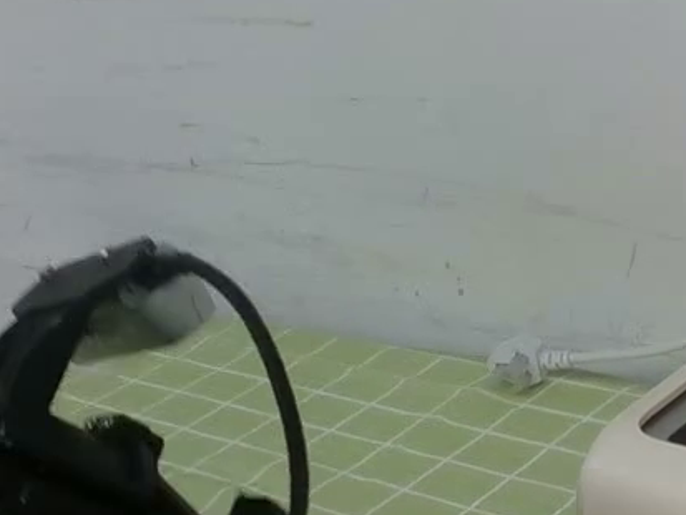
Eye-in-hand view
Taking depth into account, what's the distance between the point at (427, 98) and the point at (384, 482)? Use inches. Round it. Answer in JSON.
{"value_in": 11}
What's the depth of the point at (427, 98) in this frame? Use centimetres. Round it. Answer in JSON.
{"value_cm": 104}
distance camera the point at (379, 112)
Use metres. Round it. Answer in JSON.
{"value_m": 1.08}
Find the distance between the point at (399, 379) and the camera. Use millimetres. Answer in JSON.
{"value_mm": 1033}
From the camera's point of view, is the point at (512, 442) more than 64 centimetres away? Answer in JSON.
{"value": true}
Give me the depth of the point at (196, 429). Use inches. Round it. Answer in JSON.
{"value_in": 39}
